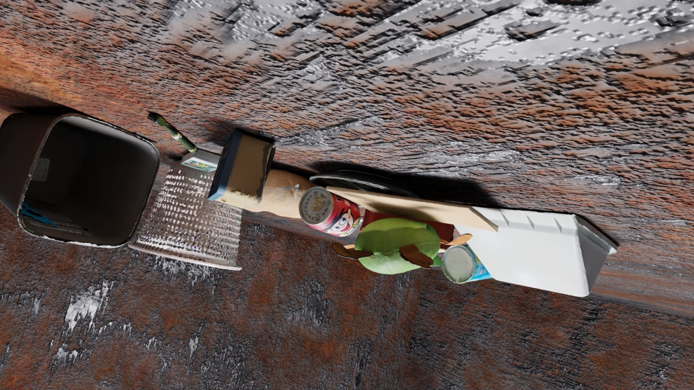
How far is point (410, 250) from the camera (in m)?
0.75
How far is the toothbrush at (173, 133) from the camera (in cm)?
72.7
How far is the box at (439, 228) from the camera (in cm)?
95.0
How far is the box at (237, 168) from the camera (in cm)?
68.3
